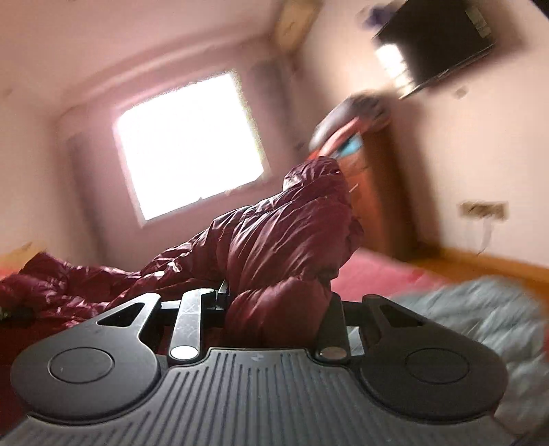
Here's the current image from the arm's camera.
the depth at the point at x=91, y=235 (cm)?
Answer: 214
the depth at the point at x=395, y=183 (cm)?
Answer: 148
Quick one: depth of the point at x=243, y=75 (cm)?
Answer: 225
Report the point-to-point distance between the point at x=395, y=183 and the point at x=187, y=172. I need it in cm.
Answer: 183
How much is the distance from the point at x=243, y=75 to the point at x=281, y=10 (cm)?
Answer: 80
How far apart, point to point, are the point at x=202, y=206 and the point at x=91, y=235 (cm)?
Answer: 122
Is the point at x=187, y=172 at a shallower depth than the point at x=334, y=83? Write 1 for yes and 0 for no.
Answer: 0
